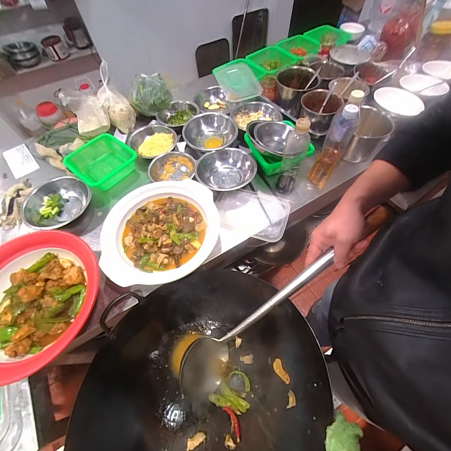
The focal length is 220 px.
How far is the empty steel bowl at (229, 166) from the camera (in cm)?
67.9
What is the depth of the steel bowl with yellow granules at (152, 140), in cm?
76.5
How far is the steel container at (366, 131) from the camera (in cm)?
71.3
